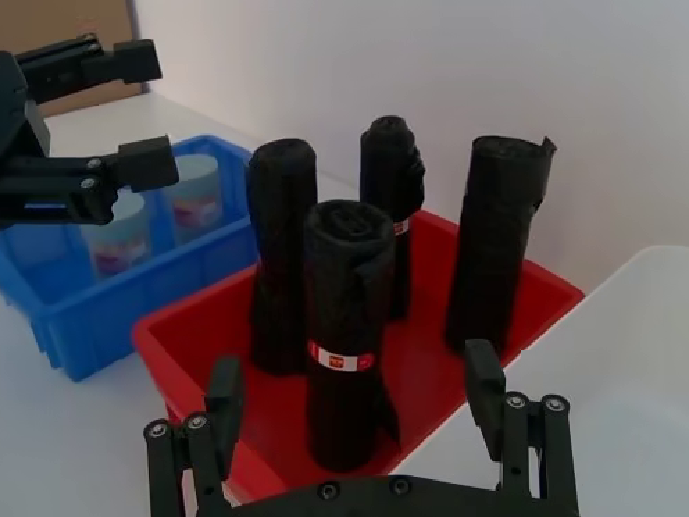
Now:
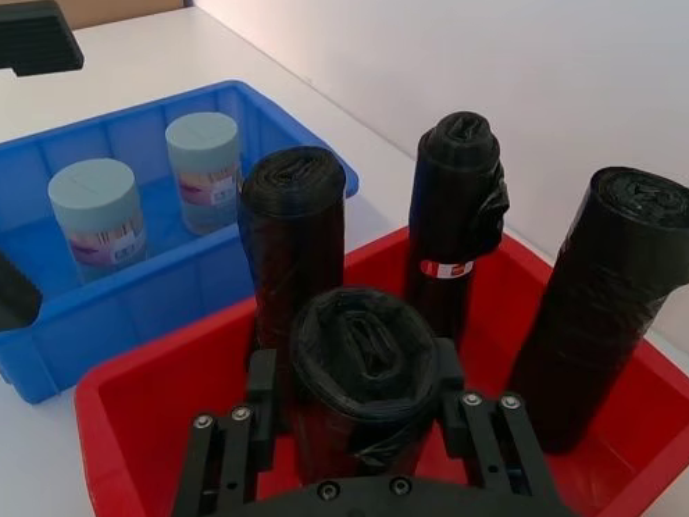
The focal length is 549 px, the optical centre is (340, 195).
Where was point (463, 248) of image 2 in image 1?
[399, 204]
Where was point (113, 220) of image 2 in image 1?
[130, 231]
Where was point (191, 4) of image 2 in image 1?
[147, 90]
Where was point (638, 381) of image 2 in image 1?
[533, 290]
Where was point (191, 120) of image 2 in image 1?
[178, 160]
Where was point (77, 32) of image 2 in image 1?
[48, 119]
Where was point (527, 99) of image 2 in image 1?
[433, 122]
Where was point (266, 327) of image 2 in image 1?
[269, 271]
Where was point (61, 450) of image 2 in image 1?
[107, 408]
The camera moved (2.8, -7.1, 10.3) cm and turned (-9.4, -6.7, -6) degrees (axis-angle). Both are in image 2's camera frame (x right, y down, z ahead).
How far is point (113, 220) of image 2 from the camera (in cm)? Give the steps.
Match in image 1: (130, 231)
Lens distortion: small
With the camera's turn undone = (130, 231) rotated by (9.4, 6.7, 6) degrees = (202, 123)
Disparity in y = 123 - 220 = -97 px
Pixels from centre = 123 - 195 = -72 px
Depth = (focal length * move down - pixels from centre * move ahead) / disparity = (549 * (-7.1) - (-72) * 10.3) / (-97) = (-3897.9 - (-741.6)) / (-97) = -3156.3 / (-97) = 32.5 cm
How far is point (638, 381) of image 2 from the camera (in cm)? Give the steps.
Match in image 1: (533, 290)
Lens distortion: small
With the camera's turn undone = (533, 290) rotated by (9.4, 6.7, 6) degrees = (597, 225)
Disparity in y = 225 - 381 = -156 px
Pixels from centre = 225 - 195 = 30 px
Depth = (focal length * move down - pixels from centre * move ahead) / disparity = (549 * (-7.1) - 30 * 10.3) / (-156) = (-3897.9 - 309) / (-156) = -4206.9 / (-156) = 27.0 cm
